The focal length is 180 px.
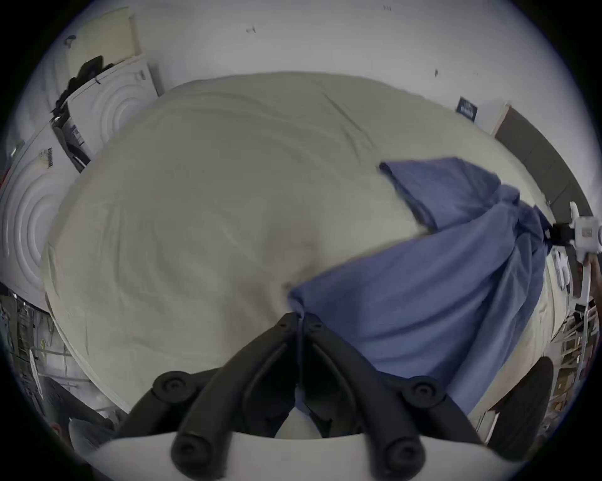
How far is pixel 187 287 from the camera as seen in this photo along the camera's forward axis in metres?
0.130

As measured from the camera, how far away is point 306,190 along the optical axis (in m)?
0.178

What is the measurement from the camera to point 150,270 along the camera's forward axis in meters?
0.133

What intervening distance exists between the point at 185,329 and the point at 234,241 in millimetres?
88

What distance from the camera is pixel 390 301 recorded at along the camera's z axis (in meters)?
0.129

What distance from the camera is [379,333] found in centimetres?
11.9

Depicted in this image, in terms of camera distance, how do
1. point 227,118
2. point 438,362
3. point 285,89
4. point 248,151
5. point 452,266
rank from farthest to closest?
point 285,89 > point 227,118 > point 248,151 > point 452,266 > point 438,362

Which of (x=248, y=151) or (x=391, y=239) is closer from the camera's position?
(x=391, y=239)

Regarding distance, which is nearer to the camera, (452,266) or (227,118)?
(452,266)

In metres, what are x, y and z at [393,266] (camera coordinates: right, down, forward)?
(0.080, 0.022, 0.141)

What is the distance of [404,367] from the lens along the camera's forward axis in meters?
0.103

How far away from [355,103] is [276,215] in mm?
373

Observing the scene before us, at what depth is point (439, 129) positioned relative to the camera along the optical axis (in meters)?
0.321

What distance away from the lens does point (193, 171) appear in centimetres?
19.3

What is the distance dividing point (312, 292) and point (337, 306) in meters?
0.022

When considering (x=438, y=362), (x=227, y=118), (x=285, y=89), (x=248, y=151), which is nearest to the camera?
(x=438, y=362)

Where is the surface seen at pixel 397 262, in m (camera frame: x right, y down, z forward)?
(0.084, 0.019, 0.142)

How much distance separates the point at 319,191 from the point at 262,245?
0.080 metres

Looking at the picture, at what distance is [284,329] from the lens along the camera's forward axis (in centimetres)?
8.6

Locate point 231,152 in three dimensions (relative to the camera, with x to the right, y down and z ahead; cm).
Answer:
(-9.5, -12.0, 20.9)

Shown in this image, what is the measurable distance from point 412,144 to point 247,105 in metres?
0.335

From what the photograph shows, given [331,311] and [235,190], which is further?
[235,190]

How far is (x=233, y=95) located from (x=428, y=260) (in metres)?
0.540
